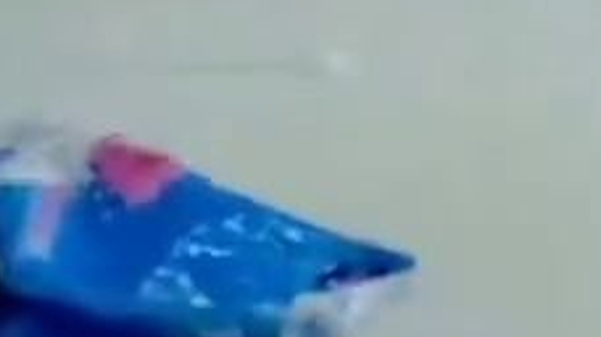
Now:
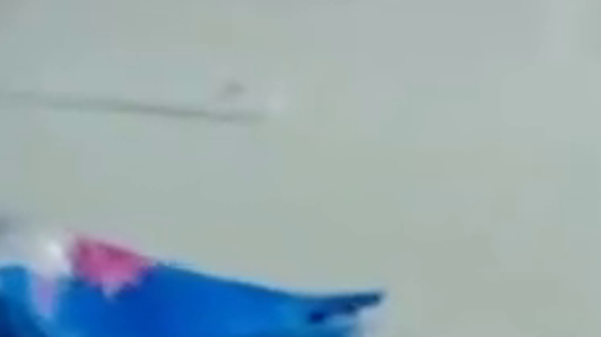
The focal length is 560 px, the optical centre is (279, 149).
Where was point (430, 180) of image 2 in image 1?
[466, 125]
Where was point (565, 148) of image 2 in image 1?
[560, 102]
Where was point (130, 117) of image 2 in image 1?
[220, 80]
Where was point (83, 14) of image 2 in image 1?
out of view
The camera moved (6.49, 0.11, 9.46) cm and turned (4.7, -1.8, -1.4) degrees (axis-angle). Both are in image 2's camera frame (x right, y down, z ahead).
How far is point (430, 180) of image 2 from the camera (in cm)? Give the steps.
Same point in image 1: (466, 125)
Lens distortion: too large to triangulate
Depth ≈ 27.5 cm
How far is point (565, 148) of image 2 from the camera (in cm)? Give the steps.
Same point in image 1: (560, 102)
Lens distortion: too large to triangulate
Depth ≈ 29.4 cm
